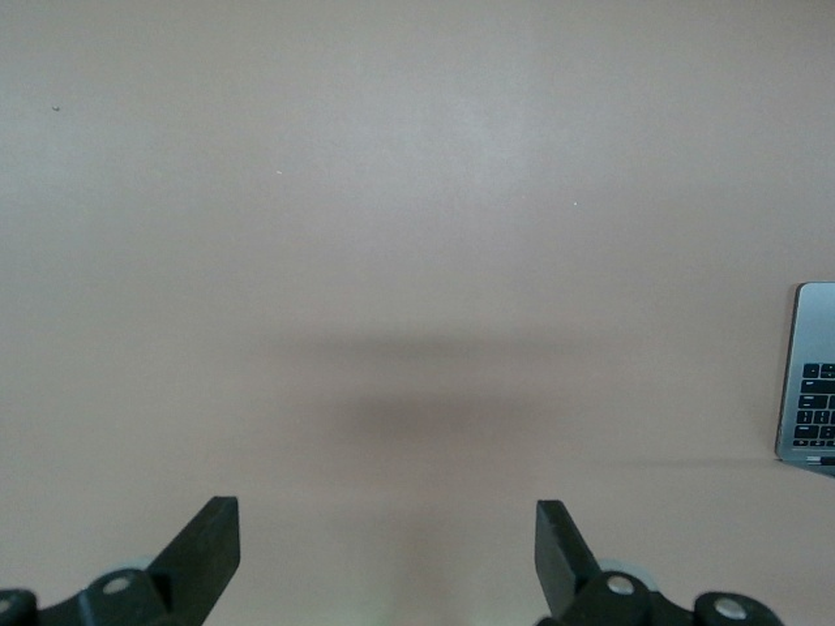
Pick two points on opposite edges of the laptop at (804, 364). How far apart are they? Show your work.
True span ≈ 21.8 cm
Edge pixels: (804, 283), (804, 467)
Span in pixels = 467 - 283 = 184 px
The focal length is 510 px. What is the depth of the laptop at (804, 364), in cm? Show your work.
Depth = focal length · true span / span in pixels = 510 · 21.8 / 184 = 60.4 cm
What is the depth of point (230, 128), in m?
0.56
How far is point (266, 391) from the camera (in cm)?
60.8
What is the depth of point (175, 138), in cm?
55.9
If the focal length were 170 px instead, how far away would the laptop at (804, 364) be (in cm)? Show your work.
Depth = focal length · true span / span in pixels = 170 · 21.8 / 184 = 20.1 cm
